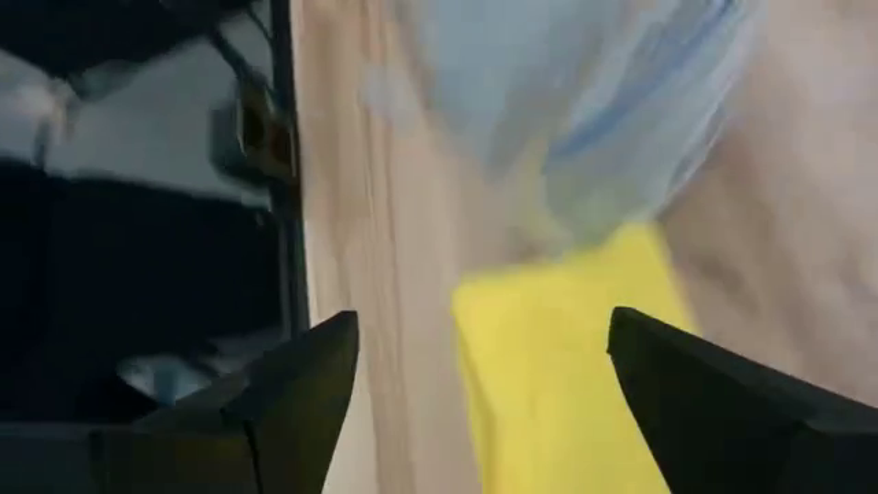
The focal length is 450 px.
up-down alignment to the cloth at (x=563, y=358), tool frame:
2.5 inches down
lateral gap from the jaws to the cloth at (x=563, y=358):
1.8 inches right
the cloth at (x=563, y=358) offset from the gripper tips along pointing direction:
3.1 inches
